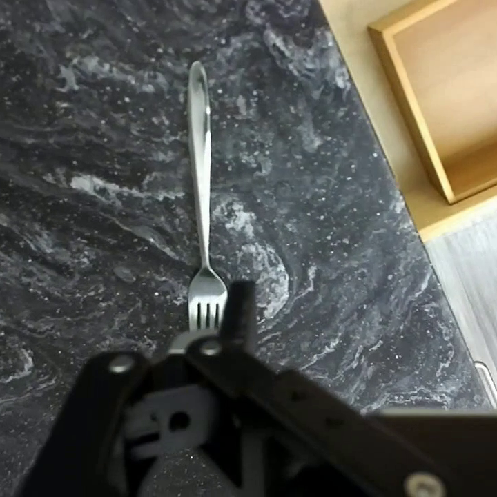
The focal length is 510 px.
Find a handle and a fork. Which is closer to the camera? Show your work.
Handle: pixel (197, 92), depth ≈ 28.7 cm
Fork: pixel (206, 301), depth ≈ 34.9 cm
Compare the depths: 28.7 < 34.9
Answer: handle
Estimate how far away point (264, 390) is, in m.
0.093
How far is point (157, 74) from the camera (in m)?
0.284
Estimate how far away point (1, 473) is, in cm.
42.0
